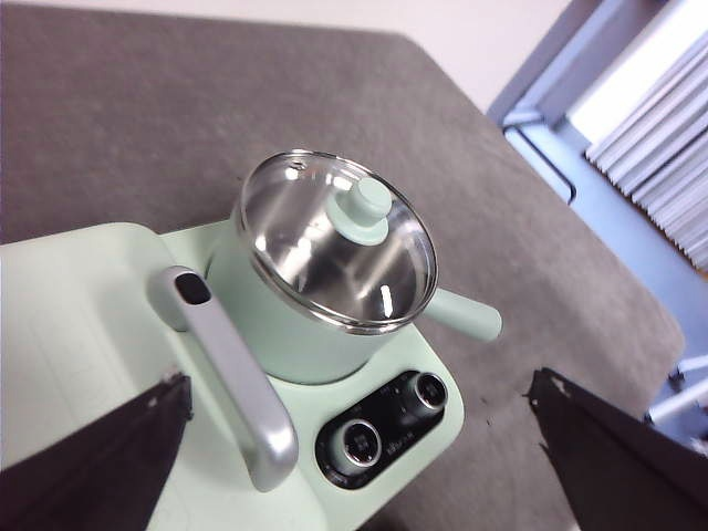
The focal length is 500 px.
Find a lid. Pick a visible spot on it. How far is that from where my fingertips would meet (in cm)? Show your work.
Where the fingertips would meet: pixel (366, 386), depth ≈ 12.3 cm
Lid: pixel (340, 243), depth ≈ 33.3 cm
Ahead = object depth - fingertip depth = 33.3 - 12.3 = 21.0 cm
Right of the fingertips ≈ -1.6 cm
Down from the fingertips ≈ -4.4 cm
Total distance = √(ahead² + right² + down²) = √(21.0² + (-1.6)² + (-4.4)²) = 21.5 cm
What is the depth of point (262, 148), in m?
0.601
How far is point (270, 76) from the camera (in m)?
0.702
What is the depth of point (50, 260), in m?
0.304
